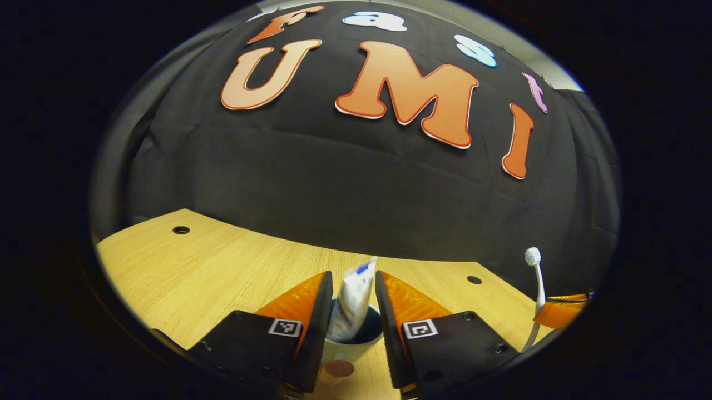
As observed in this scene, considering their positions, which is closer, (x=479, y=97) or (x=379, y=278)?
(x=379, y=278)

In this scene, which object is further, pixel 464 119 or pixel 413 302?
pixel 464 119

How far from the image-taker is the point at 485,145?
40.3 centimetres

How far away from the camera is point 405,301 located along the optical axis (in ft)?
0.300

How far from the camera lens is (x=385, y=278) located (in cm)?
12.7

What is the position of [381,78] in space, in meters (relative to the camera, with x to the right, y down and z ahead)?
(0.072, -0.373, 0.355)

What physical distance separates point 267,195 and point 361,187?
0.836 feet

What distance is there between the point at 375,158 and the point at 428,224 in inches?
9.89

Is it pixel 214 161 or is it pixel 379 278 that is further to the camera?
pixel 214 161

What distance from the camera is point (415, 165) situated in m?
0.425

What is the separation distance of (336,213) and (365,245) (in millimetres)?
133

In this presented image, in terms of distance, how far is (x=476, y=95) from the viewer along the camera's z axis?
0.359 m

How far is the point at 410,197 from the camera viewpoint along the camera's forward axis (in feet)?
1.466

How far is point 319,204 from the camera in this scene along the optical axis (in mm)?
450

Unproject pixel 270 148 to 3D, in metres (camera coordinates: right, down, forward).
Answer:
(-0.219, -0.164, 0.409)

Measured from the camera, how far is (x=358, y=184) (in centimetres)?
43.7

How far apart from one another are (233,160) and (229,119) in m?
0.156

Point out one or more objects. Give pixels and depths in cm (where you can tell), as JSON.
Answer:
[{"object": "white toothpaste tube", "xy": [356, 300], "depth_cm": 10.6}, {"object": "pale cup", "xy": [347, 350]}, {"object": "toothbrush", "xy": [540, 290]}]
